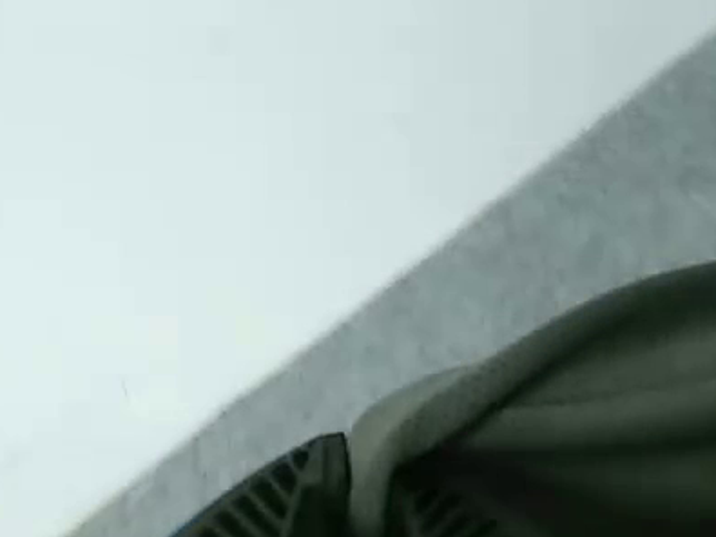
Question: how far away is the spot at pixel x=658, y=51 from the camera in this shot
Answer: 45.6 cm

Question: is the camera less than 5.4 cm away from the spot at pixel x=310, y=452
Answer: nope

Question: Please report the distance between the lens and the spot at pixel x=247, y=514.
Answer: 10.9 cm

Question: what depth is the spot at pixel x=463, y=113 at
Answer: 44.7 cm

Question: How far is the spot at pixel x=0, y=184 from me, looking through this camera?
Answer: 41.2 cm

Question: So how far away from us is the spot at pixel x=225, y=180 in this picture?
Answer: 43.7 cm

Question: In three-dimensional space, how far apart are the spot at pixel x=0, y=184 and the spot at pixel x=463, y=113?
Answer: 23.6 cm

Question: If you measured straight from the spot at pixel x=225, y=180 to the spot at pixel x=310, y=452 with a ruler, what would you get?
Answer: 32.4 cm

